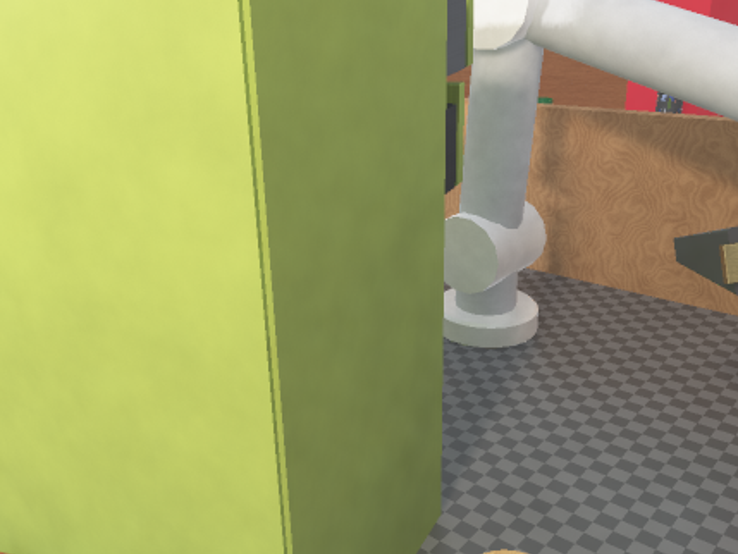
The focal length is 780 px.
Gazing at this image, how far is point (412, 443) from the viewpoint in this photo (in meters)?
0.624

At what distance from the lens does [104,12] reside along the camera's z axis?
0.375 meters

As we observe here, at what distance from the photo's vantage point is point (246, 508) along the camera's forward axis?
0.465 metres

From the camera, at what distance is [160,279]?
427 millimetres

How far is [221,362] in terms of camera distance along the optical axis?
0.429 metres

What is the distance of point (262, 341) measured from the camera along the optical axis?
409 mm

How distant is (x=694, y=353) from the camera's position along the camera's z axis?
0.994 m

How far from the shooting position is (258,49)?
1.162ft

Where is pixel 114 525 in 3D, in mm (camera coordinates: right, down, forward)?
(-183, 179, 540)

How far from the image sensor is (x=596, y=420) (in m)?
0.862
